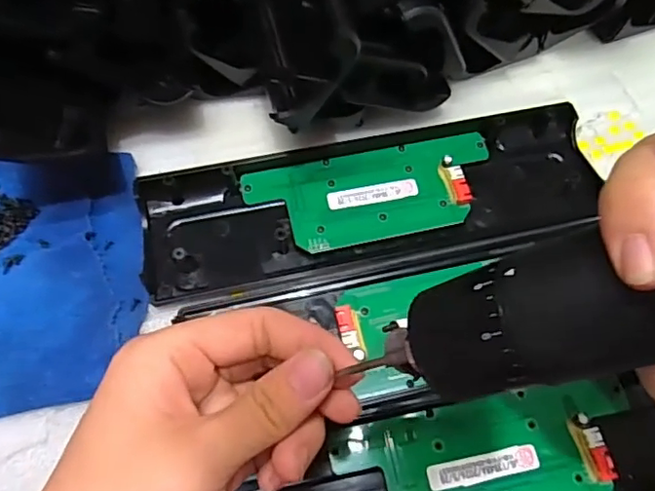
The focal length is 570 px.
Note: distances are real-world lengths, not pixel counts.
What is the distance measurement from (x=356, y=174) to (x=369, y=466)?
14.9 centimetres

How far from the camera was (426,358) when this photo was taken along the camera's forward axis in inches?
6.04

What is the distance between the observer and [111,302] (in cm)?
28.7

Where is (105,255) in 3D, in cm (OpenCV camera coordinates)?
(-11.4, 0.5, 29.8)

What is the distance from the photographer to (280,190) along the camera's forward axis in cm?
30.8

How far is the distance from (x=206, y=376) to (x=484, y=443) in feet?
0.427

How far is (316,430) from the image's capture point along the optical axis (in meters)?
0.203

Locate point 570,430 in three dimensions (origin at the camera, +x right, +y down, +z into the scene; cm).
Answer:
(10.9, 8.2, 25.2)

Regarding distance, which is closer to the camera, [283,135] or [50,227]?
[50,227]

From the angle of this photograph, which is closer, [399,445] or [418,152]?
[399,445]

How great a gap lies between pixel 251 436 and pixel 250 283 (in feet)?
0.393

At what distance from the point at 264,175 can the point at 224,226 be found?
0.035 meters

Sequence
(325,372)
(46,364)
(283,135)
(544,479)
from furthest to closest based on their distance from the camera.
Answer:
(283,135) → (46,364) → (544,479) → (325,372)

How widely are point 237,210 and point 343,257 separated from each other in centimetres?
6.2

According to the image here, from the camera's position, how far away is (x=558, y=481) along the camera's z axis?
0.244m

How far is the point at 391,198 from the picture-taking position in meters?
0.306

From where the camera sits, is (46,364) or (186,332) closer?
(186,332)

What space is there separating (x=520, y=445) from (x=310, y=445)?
107 mm

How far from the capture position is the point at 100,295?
28.7 centimetres

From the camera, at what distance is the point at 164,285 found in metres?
0.290

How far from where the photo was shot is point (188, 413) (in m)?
0.194

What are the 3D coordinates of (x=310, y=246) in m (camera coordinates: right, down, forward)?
(-0.008, 0.000, 0.293)

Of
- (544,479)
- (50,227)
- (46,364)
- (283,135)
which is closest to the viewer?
(544,479)
